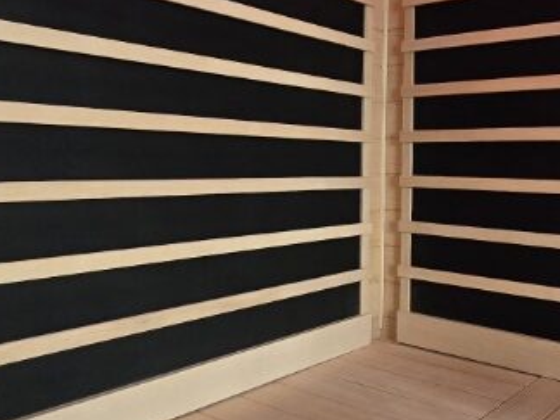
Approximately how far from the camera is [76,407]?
1.37m

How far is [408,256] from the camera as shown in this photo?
218 cm

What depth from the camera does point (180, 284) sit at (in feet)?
5.18

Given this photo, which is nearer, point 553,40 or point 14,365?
point 14,365

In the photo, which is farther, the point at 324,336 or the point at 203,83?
the point at 324,336

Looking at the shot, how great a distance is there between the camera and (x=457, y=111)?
80.0 inches

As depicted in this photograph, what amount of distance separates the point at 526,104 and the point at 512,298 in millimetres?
606

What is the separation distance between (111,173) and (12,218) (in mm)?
239

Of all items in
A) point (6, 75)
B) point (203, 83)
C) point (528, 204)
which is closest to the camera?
point (6, 75)

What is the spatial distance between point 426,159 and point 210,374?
3.38 ft

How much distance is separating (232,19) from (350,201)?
30.6 inches

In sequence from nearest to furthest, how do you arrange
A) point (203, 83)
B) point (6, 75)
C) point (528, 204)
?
point (6, 75) < point (203, 83) < point (528, 204)

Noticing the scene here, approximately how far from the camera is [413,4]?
6.85ft

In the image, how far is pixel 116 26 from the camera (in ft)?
4.56

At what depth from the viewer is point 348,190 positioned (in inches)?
83.6

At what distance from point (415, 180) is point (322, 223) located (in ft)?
1.23

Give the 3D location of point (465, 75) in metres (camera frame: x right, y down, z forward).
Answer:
(0.61, -0.45, 2.01)

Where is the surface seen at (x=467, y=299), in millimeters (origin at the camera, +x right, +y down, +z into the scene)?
(619, 292, 2051)

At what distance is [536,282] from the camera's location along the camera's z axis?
1.89 metres

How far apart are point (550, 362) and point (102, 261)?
1335 millimetres

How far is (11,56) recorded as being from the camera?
48.2 inches

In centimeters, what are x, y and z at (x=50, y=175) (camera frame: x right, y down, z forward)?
(-48, -7, 130)

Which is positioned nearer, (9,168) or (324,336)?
(9,168)
